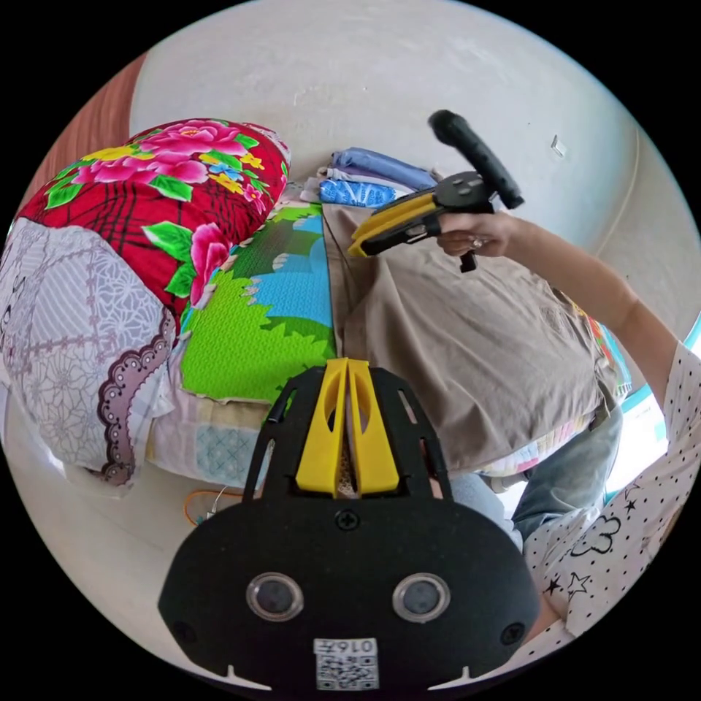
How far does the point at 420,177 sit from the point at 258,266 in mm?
717

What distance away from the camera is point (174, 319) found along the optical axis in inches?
6.57

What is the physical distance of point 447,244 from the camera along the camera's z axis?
0.690ft

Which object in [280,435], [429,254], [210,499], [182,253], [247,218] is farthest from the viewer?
[210,499]

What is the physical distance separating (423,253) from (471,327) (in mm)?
237

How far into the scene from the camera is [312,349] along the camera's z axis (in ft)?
0.744

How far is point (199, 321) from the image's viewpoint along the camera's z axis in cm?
21.4

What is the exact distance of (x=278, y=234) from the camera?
37.5 centimetres

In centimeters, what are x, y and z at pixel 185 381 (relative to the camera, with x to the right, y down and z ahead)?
(-18.7, 2.7, 18.0)

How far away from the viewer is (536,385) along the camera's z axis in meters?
0.265

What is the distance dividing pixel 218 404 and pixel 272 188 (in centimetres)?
54.6

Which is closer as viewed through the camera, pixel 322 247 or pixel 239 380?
pixel 239 380

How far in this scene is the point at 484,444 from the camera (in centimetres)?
20.1

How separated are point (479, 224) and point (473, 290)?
25.5cm

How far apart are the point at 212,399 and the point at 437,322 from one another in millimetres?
318

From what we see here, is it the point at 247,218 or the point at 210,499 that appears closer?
the point at 247,218

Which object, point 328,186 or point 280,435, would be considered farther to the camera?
point 328,186

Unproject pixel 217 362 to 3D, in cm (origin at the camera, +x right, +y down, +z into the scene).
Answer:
(-15.1, 0.6, 19.7)

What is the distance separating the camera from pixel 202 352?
0.649ft

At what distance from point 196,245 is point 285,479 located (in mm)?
269

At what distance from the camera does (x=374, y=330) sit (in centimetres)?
25.9

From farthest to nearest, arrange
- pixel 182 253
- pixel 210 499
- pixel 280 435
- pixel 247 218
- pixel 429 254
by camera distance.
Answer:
1. pixel 210 499
2. pixel 429 254
3. pixel 247 218
4. pixel 182 253
5. pixel 280 435

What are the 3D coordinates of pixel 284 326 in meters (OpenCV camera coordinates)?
(-0.084, -0.037, 0.237)
